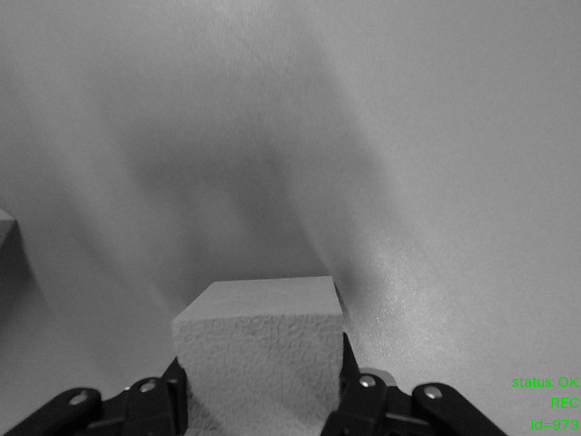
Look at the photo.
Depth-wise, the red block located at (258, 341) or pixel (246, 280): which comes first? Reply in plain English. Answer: the red block located at (258, 341)
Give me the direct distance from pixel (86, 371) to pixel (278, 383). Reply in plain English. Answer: My estimate is 5 inches.
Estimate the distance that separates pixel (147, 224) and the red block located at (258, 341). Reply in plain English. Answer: 4 inches
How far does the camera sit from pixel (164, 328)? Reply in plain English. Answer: Close to 8 inches.
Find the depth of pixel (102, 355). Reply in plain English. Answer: 8 inches or so.
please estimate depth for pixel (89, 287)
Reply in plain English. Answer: Its depth is about 8 inches.
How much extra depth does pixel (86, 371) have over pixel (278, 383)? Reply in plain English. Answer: Something like 3 inches.
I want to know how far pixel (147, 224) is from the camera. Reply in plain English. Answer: The depth is 8 inches.
